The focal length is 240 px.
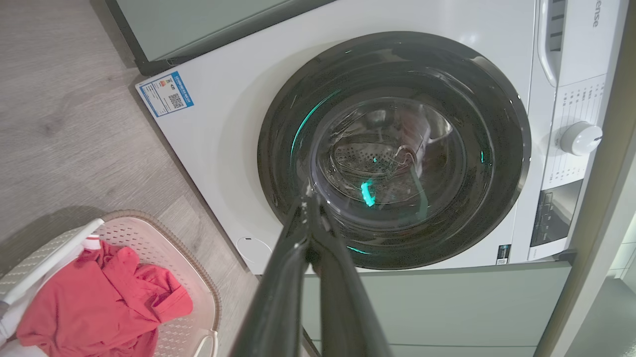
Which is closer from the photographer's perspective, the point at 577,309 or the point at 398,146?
the point at 398,146

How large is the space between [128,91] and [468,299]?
3.340 feet

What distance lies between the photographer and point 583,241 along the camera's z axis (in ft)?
1.63

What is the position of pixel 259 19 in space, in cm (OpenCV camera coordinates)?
(-9.8, -28.6, 40.0)

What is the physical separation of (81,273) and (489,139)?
0.66 m

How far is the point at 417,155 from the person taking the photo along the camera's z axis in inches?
18.76

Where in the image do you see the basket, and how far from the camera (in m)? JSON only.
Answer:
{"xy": [164, 232], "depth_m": 0.398}

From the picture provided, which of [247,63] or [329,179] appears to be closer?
[247,63]

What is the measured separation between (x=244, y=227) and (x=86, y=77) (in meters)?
0.47

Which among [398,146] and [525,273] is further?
[525,273]

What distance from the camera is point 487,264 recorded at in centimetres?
56.3

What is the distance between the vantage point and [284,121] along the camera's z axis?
1.450 feet

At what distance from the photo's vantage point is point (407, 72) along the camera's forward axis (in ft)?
1.21

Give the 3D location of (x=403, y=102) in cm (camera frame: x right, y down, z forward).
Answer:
(14.7, -14.8, 41.3)

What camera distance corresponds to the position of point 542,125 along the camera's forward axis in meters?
0.39

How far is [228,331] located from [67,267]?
1.649 feet

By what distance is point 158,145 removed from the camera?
58.2 centimetres

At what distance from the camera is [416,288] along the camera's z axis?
0.69 m
